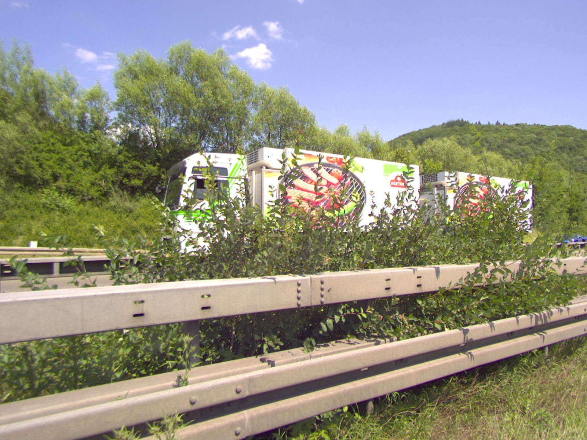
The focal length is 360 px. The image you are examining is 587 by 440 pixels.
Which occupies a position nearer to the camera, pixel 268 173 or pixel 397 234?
pixel 397 234

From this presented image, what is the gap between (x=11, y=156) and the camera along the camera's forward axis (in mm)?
20495

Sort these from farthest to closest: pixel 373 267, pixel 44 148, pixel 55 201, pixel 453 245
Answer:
1. pixel 44 148
2. pixel 55 201
3. pixel 453 245
4. pixel 373 267

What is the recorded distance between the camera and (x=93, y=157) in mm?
23709

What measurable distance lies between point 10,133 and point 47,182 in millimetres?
3216

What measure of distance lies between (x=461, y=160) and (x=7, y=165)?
38.2 meters

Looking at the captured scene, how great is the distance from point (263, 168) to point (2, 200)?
16.4 metres

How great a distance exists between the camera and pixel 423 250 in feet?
11.0

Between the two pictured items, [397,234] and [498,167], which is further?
[498,167]

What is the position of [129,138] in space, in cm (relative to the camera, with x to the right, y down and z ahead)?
(-1178, -565, 2554)

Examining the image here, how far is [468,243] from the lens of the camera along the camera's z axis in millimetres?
3963

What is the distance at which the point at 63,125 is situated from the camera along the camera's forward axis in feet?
75.0

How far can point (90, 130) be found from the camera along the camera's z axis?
25058 millimetres

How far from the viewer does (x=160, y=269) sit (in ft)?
11.1

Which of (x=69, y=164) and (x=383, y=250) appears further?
(x=69, y=164)

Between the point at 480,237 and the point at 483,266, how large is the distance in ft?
3.42

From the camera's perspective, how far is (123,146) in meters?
23.6

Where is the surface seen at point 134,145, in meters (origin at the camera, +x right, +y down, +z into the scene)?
(-11.01, -4.93, 24.60)

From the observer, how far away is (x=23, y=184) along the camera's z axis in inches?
804

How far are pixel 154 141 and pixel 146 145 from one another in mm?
745

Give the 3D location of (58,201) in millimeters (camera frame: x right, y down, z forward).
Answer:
(-13115, -1000, 19749)

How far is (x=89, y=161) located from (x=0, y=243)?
300 inches

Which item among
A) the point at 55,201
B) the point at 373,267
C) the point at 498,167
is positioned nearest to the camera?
the point at 373,267
